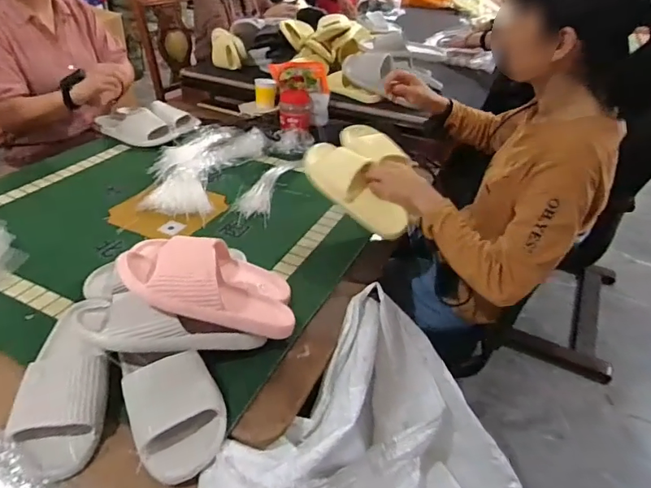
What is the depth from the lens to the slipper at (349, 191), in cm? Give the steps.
Opposite edges: (310, 148), (407, 229)
Actual span parallel to the image plane ≈ 26.6 cm
Apparent span = √((407 - 310)² + (229 - 148)²) = 126 px
Focal length ≈ 470 px
Depth = focal length × actual span / apparent span = 470 × 26.6 / 126 = 99.2 cm
